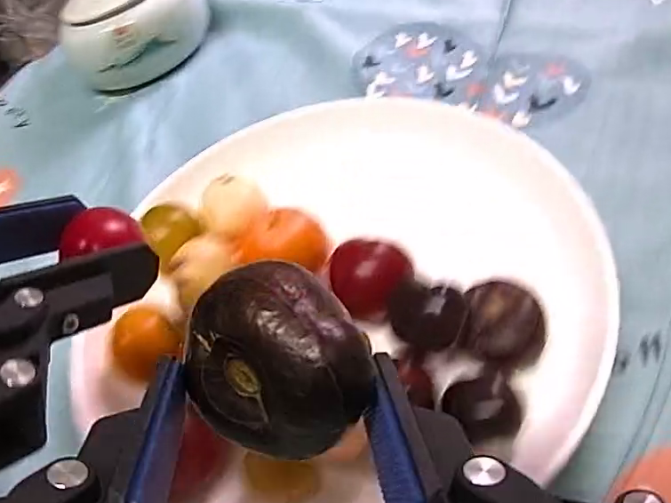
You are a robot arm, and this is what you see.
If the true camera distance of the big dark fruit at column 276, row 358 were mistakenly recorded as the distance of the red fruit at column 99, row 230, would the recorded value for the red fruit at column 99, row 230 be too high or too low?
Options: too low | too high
too low

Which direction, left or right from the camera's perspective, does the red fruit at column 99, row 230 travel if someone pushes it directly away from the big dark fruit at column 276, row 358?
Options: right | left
left

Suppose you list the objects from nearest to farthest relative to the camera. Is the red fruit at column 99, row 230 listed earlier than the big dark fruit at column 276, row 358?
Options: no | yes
no

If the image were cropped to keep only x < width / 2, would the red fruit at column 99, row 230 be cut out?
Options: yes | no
no

